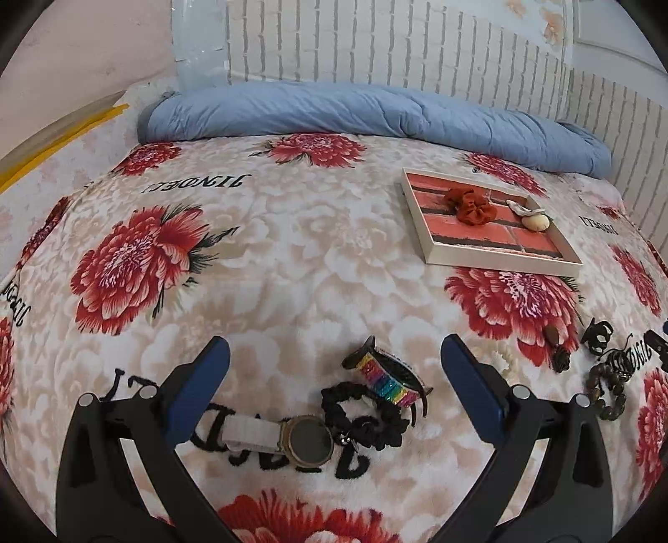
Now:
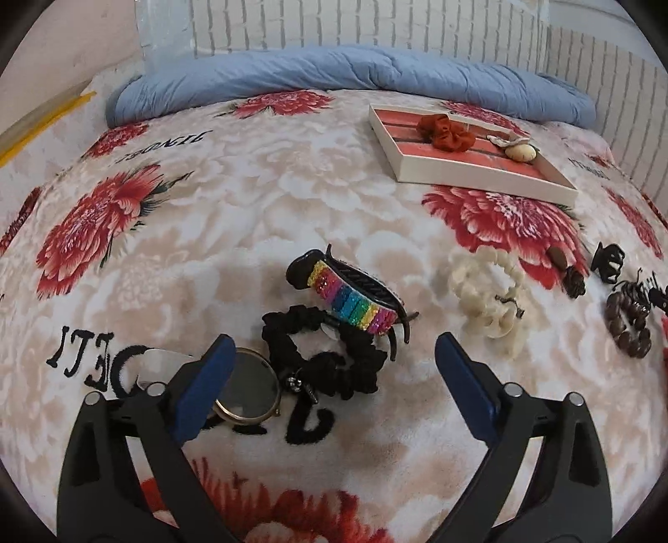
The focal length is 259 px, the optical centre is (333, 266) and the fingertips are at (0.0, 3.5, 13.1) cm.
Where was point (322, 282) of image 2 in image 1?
[368, 370]
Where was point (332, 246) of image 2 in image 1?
[375, 337]
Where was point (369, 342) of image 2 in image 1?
[397, 413]
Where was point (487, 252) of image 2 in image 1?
[492, 337]
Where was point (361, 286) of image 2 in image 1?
[395, 373]
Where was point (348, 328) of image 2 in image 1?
[384, 402]
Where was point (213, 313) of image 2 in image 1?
[276, 382]
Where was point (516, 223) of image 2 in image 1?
[521, 304]
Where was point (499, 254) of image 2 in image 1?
[501, 341]
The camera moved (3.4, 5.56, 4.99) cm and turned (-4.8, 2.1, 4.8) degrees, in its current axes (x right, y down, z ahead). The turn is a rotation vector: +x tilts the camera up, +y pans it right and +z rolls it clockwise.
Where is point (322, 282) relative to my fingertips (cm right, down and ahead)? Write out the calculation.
Same point in image 1: (368, 370)
Lens distortion: too large to triangulate
Depth ≈ 15.5 cm
Right of the camera = (x - centre x) · depth / focal length = (322 - 333) · 15.5 / 259 = -0.7 cm
Down from the camera = (y - centre y) · depth / focal length = (282 - 266) · 15.5 / 259 = 1.0 cm
From the fingertips = (right, down, depth) - fingertips = (-0.7, 1.0, 15.5) - (0.0, 3.5, 13.1) = (-0.7, -2.5, 2.4) cm
Would closing now pinch that exact spot? no
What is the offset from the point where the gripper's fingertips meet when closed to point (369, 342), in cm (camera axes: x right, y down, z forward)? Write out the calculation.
Same point in image 1: (397, 413)
Lens distortion: too large to triangulate
Depth ≈ 14.3 cm
Right of the camera ≈ 2.0 cm
Down from the camera ≈ 4.4 cm
From the fingertips = (right, down, depth) - fingertips = (2.0, 4.4, 14.3) - (0.0, 3.5, 13.1) = (2.0, 0.9, 1.2) cm
Would closing now pinch that exact spot? maybe
